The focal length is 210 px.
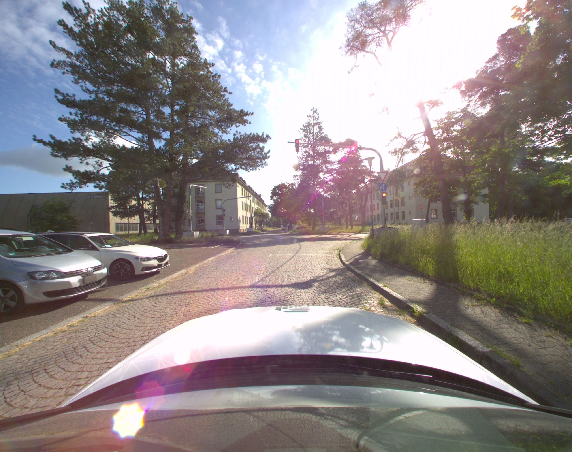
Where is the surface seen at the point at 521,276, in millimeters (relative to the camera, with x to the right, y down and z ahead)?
(3883, 850, 3590)

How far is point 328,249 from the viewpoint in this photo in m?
13.3

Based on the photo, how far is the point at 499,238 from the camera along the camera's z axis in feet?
16.2

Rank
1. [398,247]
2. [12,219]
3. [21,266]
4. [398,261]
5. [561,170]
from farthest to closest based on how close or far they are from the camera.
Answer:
[12,219]
[561,170]
[398,247]
[398,261]
[21,266]

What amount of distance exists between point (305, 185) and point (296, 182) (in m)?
3.75

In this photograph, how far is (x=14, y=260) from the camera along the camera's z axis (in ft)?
13.5

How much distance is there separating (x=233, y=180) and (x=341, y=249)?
13.7m

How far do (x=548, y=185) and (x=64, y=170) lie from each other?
31985mm

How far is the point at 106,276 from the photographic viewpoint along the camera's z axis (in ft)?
17.1

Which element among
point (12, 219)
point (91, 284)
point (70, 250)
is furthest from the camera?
point (12, 219)

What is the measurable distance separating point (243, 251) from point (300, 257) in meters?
4.76

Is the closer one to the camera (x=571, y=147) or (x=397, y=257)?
(x=397, y=257)

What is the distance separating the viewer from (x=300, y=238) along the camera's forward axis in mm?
24980

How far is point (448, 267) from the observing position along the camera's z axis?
495 cm

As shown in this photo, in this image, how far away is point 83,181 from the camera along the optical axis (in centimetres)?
1535

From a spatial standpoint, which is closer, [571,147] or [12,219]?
[571,147]

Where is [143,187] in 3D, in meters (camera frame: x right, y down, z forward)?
(-11.12, -2.75, 16.20)

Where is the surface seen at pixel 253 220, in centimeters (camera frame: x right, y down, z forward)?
(-1170, -145, 6822)

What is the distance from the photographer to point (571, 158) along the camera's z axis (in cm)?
1468

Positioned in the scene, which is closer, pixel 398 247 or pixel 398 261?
pixel 398 261

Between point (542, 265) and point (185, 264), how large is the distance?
10485 millimetres

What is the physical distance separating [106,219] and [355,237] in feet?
175

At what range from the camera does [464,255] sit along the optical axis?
565cm
